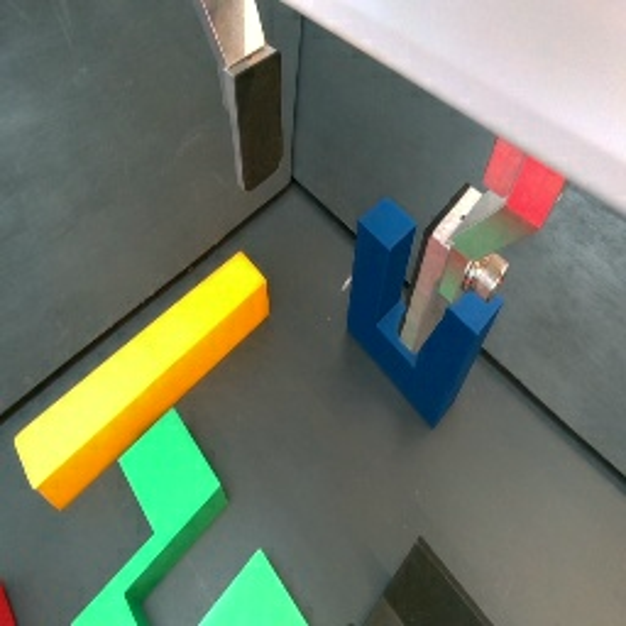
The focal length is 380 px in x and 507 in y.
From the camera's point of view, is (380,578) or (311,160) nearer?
(380,578)

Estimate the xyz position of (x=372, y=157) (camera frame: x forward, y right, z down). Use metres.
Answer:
(0.389, 0.068, -0.121)

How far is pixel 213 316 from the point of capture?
31.1 centimetres

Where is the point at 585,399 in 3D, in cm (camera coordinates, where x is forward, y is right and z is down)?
(29.4, 21.8, 4.9)

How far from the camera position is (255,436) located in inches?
11.95

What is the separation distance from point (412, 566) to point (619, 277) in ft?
0.742

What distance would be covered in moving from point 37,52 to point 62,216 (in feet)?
0.319

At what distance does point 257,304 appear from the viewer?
337 millimetres

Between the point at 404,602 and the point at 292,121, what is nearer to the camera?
the point at 404,602

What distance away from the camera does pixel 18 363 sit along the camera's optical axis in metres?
0.308

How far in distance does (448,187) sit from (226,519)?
0.934ft

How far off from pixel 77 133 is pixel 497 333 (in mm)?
380

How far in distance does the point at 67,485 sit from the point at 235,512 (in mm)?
119

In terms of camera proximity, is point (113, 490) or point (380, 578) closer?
point (380, 578)

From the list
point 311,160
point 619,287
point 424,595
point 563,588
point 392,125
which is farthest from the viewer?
point 311,160

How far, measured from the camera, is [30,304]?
311 mm

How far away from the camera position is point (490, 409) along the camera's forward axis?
0.316m

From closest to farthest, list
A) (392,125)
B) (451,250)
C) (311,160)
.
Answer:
1. (451,250)
2. (392,125)
3. (311,160)

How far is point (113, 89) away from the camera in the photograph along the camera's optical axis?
1.098ft

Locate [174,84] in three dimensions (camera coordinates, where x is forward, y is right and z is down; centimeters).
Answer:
(36.3, -12.5, -16.6)

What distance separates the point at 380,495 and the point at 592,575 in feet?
0.481

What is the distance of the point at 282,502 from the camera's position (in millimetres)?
280

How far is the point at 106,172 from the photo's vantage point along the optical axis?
33.4 centimetres
